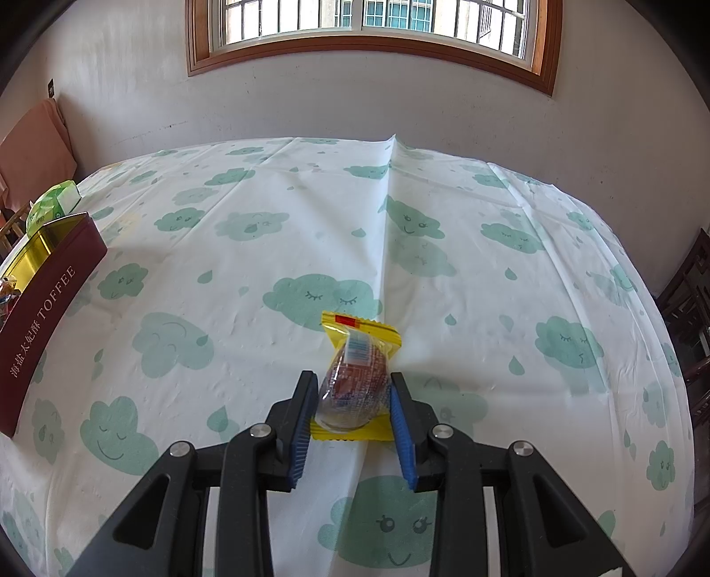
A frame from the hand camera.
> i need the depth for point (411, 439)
0.072 m
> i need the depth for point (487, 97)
0.692 m
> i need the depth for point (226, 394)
0.124 m
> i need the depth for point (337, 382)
0.104 m
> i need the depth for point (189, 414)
0.114 m
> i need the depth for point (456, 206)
0.253 m
